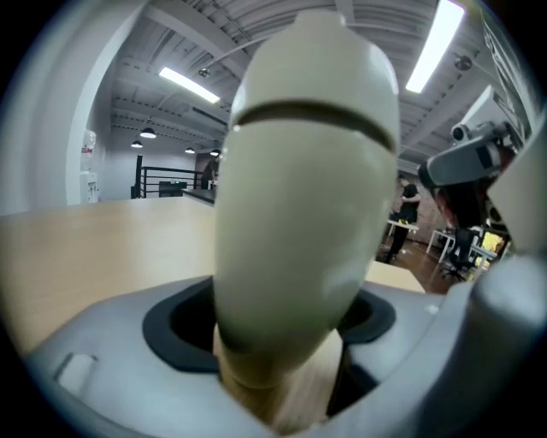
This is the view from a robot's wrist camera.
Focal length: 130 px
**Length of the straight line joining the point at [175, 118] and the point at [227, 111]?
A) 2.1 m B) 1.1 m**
A

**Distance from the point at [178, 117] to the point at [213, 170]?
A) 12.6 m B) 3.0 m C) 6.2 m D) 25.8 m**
B

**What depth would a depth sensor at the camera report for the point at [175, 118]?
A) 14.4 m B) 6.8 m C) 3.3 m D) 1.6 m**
C

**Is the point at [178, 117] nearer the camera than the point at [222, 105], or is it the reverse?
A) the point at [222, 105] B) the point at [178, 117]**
A

